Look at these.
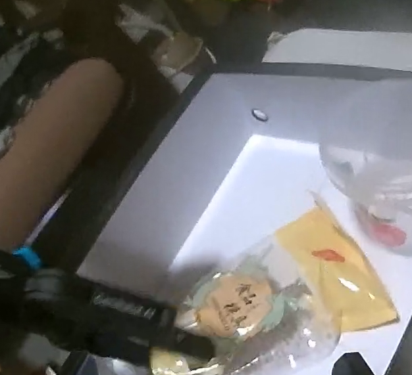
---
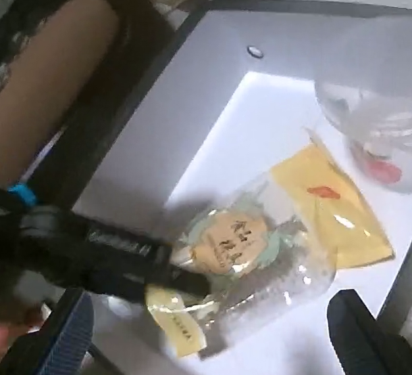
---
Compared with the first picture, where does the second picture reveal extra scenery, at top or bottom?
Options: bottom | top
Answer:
bottom
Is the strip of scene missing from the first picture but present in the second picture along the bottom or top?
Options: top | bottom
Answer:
bottom
